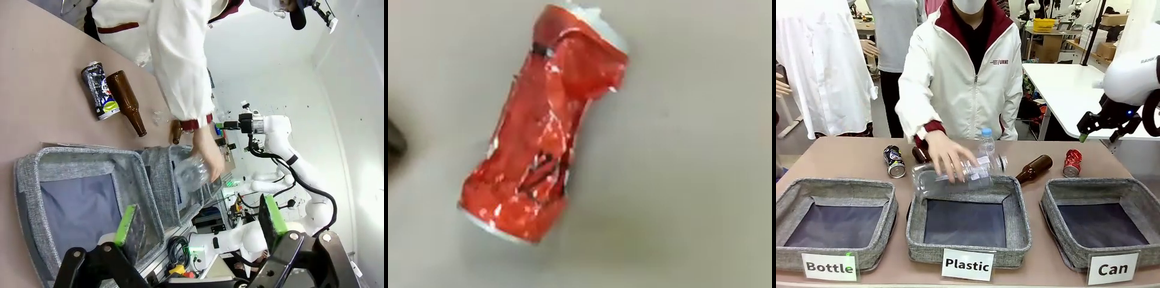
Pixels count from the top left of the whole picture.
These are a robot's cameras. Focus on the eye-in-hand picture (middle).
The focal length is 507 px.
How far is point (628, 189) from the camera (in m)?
0.307
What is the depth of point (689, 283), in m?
0.314
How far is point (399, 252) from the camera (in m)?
0.315
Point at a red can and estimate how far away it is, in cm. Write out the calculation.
Location: (545, 123)
Edge pixels: (498, 233), (598, 8)
Apparent size = sqrt((598 - 498)^2 + (233 - 8)^2) = 246 px
Real size: about 12.9 cm
Distance from the camera = focal length * real size / apparent size = 507 * 12.9 / 246 = 26.6 cm
